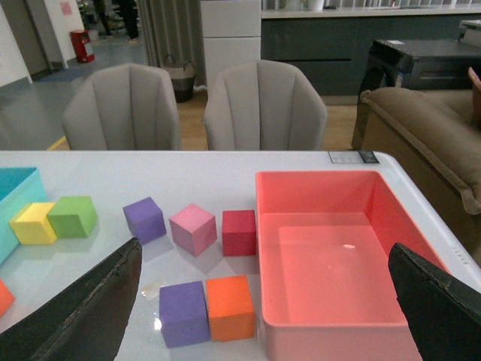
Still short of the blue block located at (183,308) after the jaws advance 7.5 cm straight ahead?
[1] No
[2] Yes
2
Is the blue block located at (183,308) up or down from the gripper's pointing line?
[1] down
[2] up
1
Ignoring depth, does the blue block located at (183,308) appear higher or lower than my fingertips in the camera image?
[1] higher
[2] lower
2
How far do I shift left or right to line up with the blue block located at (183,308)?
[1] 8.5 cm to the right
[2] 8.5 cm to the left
2
